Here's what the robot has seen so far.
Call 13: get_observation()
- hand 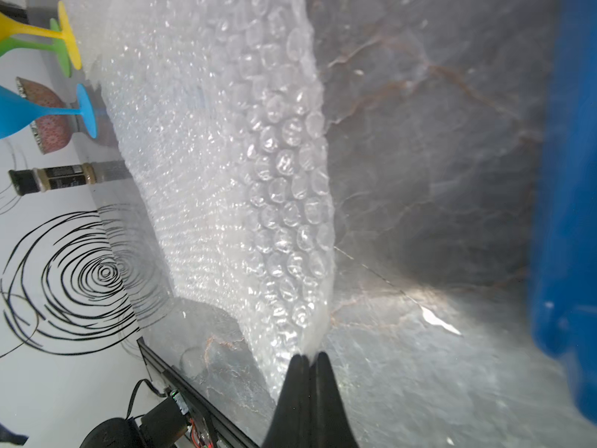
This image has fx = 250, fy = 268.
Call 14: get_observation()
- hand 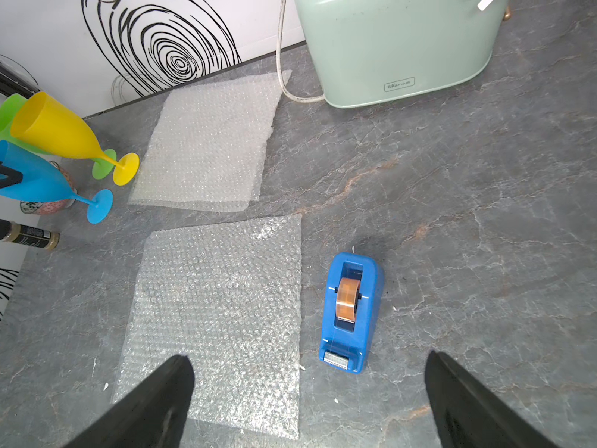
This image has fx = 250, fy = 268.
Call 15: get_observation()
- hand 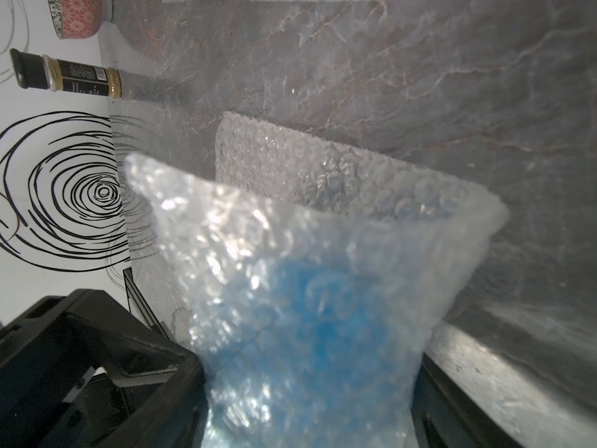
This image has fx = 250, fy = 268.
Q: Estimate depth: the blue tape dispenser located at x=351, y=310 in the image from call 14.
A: Around 25.5 cm.
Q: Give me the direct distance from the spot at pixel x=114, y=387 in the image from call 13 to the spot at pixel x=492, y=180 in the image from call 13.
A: It comes to 86.8 cm.
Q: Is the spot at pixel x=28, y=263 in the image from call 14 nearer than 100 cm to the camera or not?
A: yes
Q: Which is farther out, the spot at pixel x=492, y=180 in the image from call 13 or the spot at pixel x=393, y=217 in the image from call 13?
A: The more distant is the spot at pixel x=393, y=217 in the image from call 13.
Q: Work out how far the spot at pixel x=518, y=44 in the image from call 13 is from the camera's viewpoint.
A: The spot at pixel x=518, y=44 in the image from call 13 sits about 6.6 cm away.
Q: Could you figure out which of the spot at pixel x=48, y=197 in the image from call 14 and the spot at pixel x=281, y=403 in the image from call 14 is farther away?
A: The more distant is the spot at pixel x=48, y=197 in the image from call 14.
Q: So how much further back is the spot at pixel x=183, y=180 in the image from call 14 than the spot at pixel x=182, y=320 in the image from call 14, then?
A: 8.9 cm behind.
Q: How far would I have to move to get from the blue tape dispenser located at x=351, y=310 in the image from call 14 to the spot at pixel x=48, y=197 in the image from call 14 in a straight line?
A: That's roughly 56.2 cm.
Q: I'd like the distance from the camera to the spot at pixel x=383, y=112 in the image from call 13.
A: I'd estimate 9.5 cm.
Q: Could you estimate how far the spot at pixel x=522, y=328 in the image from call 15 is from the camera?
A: It's about 8.7 cm away.
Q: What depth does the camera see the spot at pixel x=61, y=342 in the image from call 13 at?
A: I'd estimate 58.6 cm.
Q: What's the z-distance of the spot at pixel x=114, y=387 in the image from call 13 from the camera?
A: About 64.7 cm.
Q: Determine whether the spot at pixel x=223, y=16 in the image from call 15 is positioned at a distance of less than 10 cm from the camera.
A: no
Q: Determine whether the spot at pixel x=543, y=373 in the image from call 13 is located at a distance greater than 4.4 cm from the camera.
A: yes
